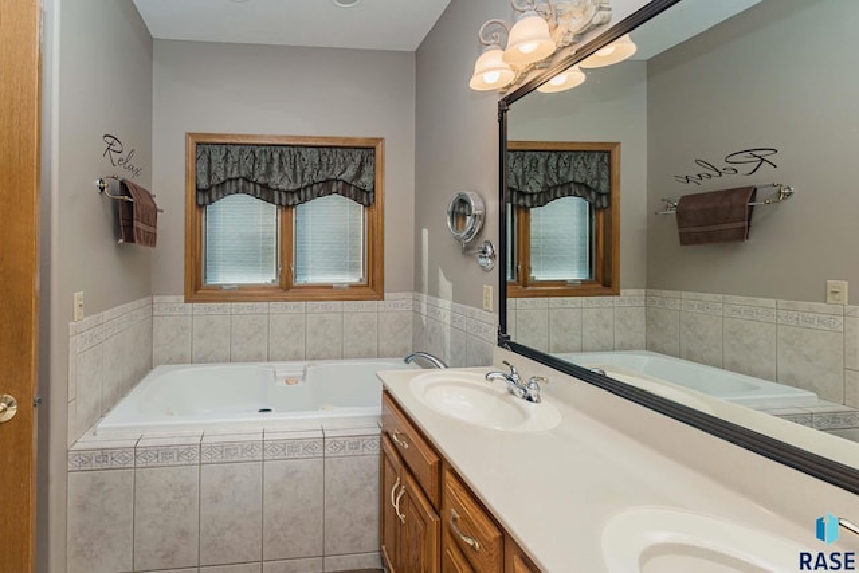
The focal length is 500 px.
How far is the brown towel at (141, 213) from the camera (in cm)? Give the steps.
Opposite edges: (140, 185), (135, 244)
Real span ≈ 29.4 cm
Span in pixels = √((140 − 135)² + (244 − 185)²) = 59 px
Depth = focal length × real span / span in pixels = 500 × 29.4 / 59 = 249.2 cm
